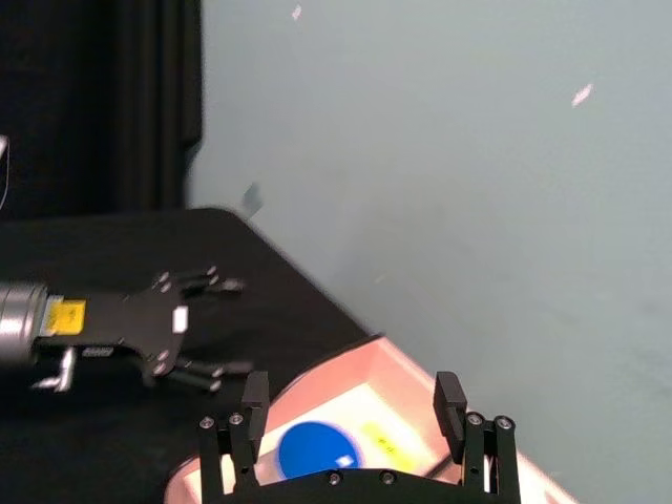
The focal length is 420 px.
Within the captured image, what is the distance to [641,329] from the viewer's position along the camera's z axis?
35.0 centimetres

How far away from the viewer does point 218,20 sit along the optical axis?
2.547ft

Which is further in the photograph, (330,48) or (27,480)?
(330,48)

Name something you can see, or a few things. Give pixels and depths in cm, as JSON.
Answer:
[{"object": "blue lid", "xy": [309, 449], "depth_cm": 23.3}]

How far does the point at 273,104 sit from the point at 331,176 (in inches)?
7.29

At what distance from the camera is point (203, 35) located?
83.0 centimetres

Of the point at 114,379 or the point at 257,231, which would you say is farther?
the point at 257,231

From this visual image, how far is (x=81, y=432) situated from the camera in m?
0.37

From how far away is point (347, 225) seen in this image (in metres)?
0.60

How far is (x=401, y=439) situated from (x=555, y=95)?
0.33 metres

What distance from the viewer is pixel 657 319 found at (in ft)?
1.12

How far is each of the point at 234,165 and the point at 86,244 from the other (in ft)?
1.01

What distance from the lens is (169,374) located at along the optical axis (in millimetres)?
299

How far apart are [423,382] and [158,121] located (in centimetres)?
76.8

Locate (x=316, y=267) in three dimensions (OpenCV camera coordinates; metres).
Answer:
(-0.027, 0.024, 0.676)

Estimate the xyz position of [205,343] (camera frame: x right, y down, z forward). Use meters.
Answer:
(-0.155, 0.111, 0.499)

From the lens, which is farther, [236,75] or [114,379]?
[236,75]

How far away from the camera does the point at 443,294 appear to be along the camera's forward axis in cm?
49.8
